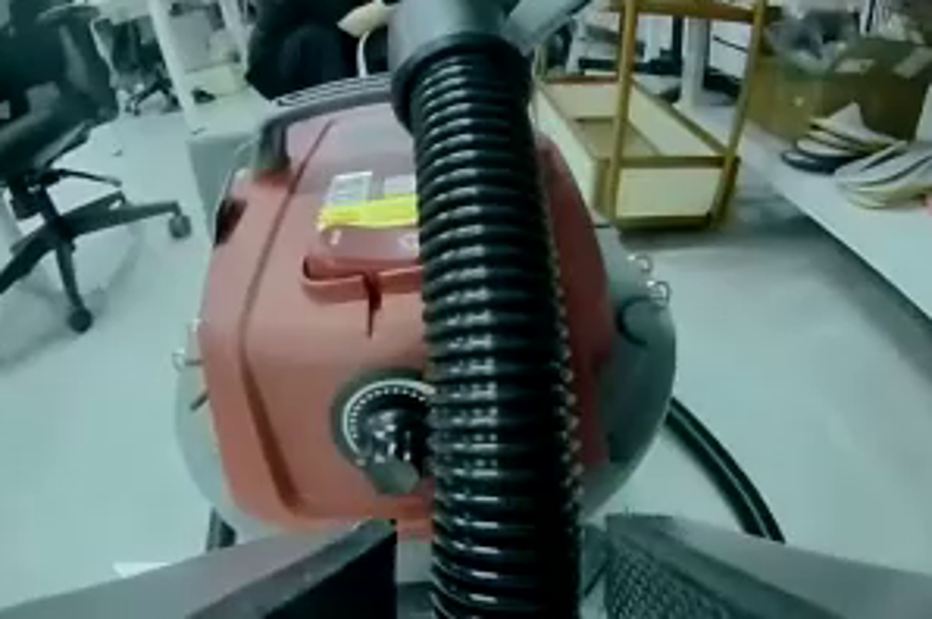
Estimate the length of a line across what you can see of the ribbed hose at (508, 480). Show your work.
True size ≈ 3.1 cm
Opposite edges: (436, 479), (576, 482)
Apparent size = √((576 - 436)² + (482 - 479)²) = 140 px
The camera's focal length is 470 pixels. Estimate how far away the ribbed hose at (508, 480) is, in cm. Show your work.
Depth = focal length · true size / apparent size = 470 · 3.1 / 140 = 10.4 cm
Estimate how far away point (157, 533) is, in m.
0.51
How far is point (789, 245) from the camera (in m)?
0.89
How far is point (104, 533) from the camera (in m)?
0.50
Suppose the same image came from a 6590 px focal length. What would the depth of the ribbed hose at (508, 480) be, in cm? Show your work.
Depth = focal length · true size / apparent size = 6590 · 3.1 / 140 = 145.9 cm
